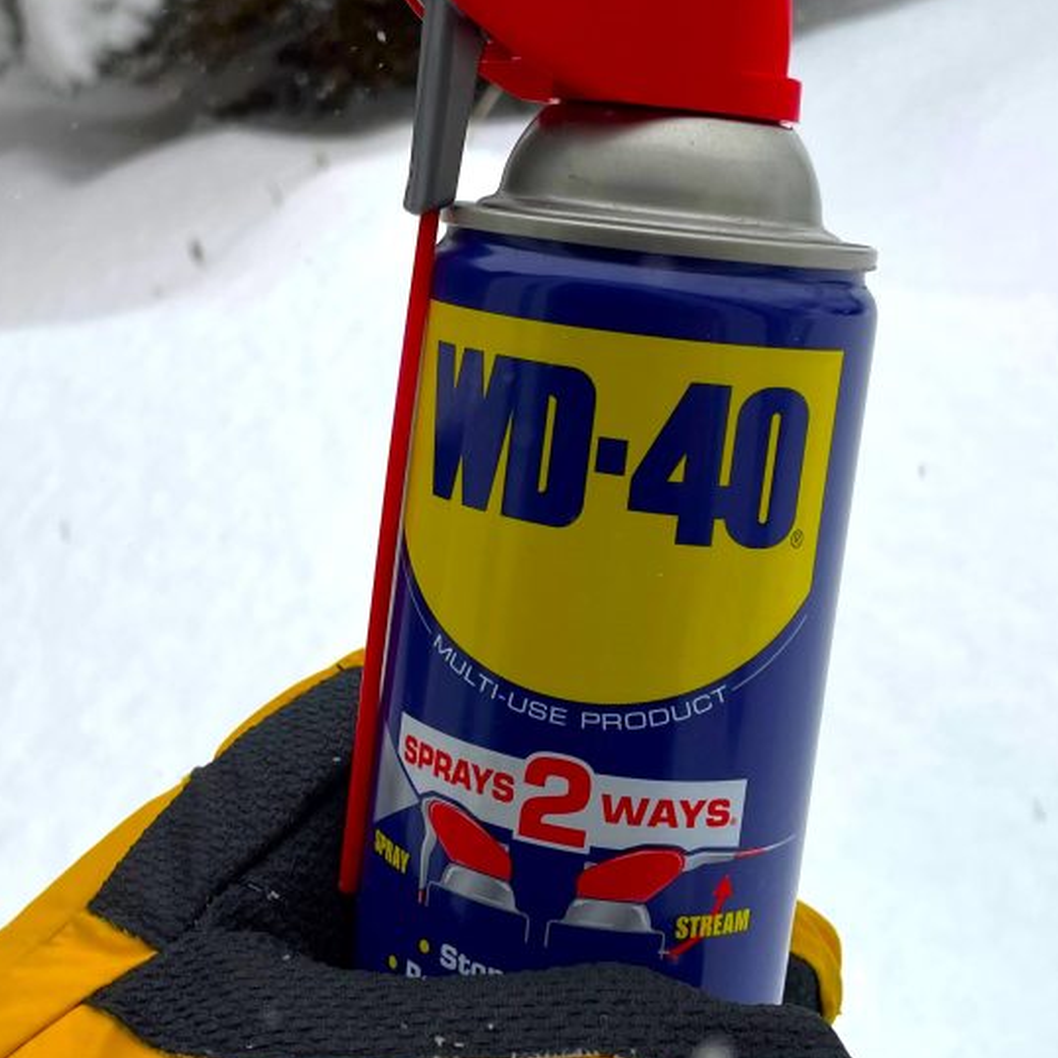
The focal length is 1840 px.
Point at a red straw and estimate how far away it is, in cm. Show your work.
Pixel: (386, 569)
Endpoints: (351, 889), (429, 211)
Size in pixels = √((429 - 351)² + (889 - 211)²) = 682 px
Physical size ≈ 10.7 cm
Depth = focal length · physical size / size in pixels = 1840 · 10.7 / 682 = 28.9 cm
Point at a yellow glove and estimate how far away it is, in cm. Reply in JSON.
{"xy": [307, 1035], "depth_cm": 24.8}
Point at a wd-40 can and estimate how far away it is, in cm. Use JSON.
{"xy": [608, 439], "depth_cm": 25.3}
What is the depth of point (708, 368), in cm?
25.2
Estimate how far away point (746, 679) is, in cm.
26.5
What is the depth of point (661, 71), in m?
0.263
